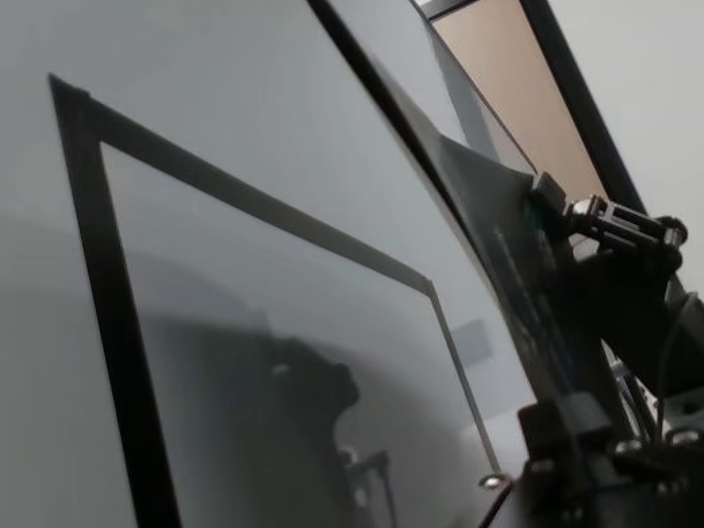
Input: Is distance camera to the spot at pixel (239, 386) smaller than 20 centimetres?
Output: no
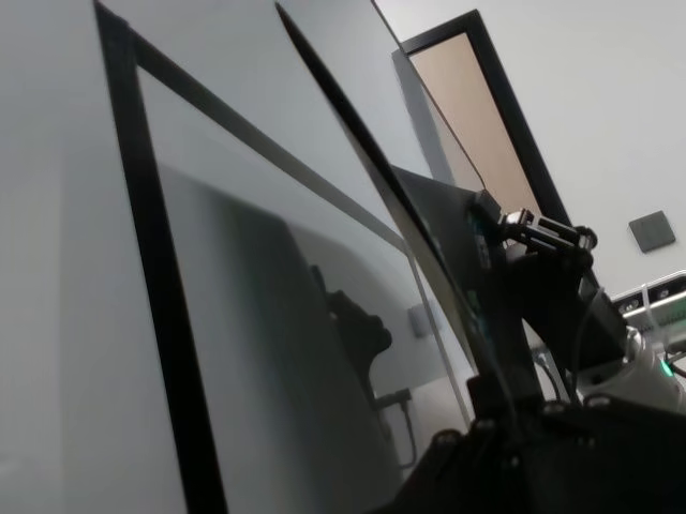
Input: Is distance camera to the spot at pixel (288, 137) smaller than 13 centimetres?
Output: no
